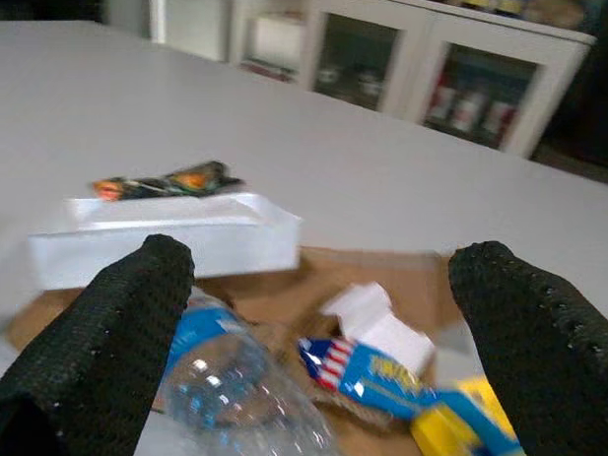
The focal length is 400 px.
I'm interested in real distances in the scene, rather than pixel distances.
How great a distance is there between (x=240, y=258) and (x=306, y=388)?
0.086 metres

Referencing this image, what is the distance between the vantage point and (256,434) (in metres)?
0.165

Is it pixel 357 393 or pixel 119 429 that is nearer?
pixel 119 429

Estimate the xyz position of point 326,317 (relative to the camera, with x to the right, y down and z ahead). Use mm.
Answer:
(13, 53, 235)

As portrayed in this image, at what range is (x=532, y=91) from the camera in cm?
94.3

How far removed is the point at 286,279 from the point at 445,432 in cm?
12.9

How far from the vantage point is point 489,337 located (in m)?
0.085

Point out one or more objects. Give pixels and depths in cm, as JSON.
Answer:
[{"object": "small white carton", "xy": [378, 325], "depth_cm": 23.3}]

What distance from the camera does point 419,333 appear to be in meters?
0.249

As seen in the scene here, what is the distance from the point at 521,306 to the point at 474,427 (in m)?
0.138

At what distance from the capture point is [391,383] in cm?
20.1

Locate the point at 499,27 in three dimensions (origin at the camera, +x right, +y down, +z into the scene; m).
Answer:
(0.450, -0.464, 0.907)

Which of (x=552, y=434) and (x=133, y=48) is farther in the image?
(x=133, y=48)

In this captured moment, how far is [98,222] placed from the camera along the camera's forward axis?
0.237 m

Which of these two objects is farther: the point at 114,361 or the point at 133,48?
the point at 133,48

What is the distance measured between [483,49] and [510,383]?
1059mm

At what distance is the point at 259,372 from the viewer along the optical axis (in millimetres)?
176

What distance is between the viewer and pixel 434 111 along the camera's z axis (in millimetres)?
1072
